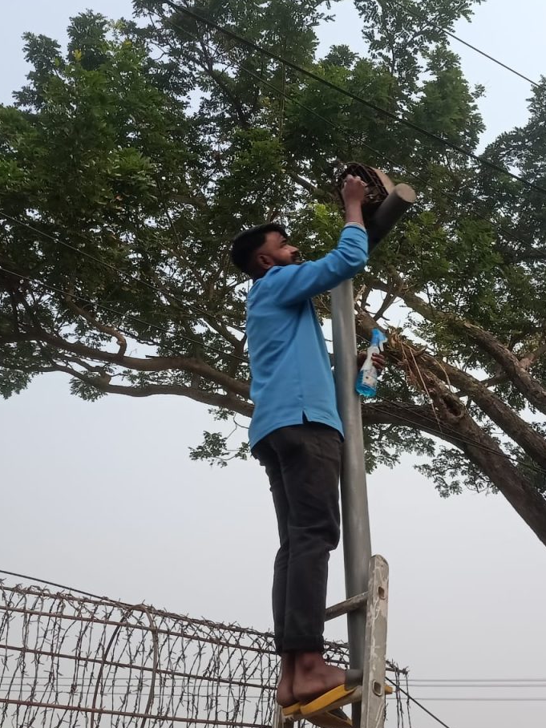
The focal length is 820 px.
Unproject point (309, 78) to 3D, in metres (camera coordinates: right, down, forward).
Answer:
(0.37, -2.93, 8.37)

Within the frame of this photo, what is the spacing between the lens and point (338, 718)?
2.66 metres

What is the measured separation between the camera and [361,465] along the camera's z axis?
2.86 m

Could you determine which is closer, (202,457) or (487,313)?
(487,313)

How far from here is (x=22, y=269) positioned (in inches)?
305

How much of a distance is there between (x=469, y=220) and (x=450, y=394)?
79.7 inches

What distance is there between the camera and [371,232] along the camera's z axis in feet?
10.4

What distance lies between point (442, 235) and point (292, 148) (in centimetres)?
193

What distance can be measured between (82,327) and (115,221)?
166 centimetres

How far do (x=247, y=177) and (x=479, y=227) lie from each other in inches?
103

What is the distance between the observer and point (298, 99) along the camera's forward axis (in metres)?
8.32

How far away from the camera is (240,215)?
8120 millimetres

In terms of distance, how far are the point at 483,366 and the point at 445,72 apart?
11.3 feet

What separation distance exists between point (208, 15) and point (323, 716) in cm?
877

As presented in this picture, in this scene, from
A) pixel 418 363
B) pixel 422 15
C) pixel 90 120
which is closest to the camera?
pixel 90 120

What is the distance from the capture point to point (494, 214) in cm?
975

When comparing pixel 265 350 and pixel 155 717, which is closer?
pixel 265 350

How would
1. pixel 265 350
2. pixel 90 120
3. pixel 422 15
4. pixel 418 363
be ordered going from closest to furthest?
pixel 265 350 → pixel 90 120 → pixel 418 363 → pixel 422 15

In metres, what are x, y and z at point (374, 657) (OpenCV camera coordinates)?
(0.30, 0.87, 2.44)

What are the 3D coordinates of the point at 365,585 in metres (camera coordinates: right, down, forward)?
(0.29, 0.71, 2.61)

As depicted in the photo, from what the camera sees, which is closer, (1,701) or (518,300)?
(1,701)

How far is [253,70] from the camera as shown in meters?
9.48

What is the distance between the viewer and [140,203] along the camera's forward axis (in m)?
7.54
